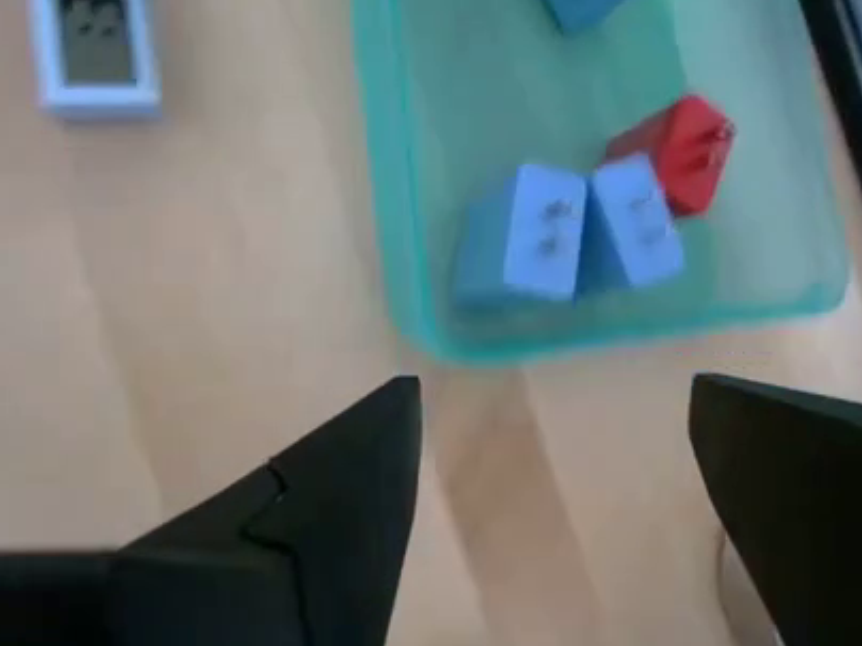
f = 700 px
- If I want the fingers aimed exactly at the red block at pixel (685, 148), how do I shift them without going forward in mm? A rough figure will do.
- 61 millimetres to the right, 13 millimetres up
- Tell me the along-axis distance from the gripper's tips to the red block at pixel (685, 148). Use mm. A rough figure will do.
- about 179 millimetres
